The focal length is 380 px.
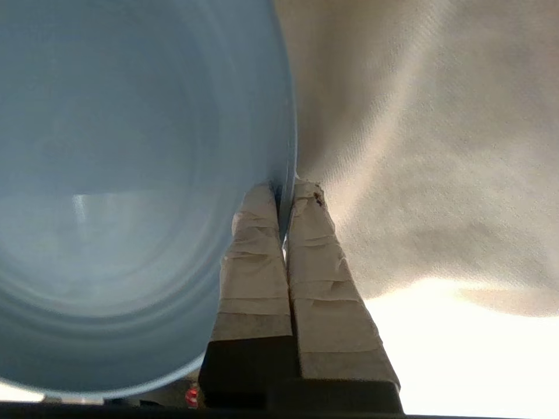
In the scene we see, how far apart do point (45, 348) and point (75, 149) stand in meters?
0.101

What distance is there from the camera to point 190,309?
0.584 ft

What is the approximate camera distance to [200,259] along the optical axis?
17.8 cm

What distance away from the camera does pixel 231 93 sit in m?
0.149

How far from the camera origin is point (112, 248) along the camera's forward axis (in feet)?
0.615

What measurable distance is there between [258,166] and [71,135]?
9.5cm

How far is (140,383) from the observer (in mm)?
167

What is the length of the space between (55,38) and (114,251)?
0.337ft

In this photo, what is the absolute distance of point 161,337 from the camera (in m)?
0.179

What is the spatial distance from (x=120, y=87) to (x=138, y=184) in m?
0.045

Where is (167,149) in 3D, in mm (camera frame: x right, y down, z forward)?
(-52, -28, 171)

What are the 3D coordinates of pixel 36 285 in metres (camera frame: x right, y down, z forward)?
(-0.130, 0.041, 0.190)

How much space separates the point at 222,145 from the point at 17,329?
0.143 m

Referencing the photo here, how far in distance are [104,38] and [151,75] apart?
25 mm

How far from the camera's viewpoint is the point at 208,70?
15.0cm

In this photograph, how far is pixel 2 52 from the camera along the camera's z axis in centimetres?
15.6

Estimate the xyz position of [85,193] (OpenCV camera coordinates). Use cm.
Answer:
(-9.8, -0.8, 18.1)

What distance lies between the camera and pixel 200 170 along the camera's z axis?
0.170 m
